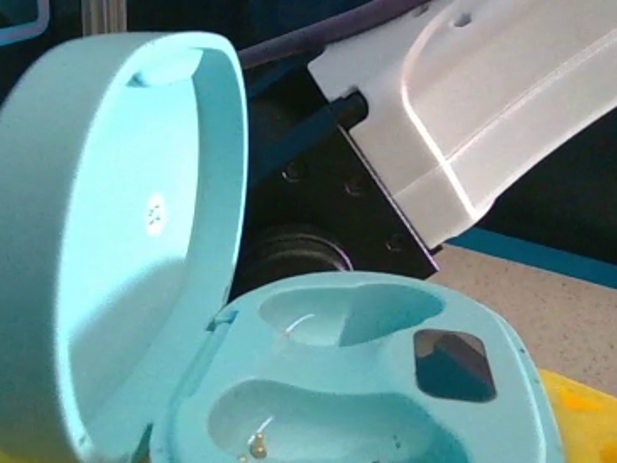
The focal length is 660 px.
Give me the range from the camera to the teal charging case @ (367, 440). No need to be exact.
7 cm, roughly.
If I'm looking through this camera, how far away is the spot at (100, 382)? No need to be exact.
Somewhere near 7 cm.
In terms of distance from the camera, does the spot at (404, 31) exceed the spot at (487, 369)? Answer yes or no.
yes
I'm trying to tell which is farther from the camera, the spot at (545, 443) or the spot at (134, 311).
The spot at (134, 311), I'd say.
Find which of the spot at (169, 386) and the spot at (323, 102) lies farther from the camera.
The spot at (323, 102) is deeper.
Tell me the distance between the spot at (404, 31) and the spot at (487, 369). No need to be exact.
I'd say 12 cm.
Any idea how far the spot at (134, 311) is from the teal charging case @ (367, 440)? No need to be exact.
About 3 cm, straight-line.
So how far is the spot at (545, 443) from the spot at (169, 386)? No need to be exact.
4 cm or so.
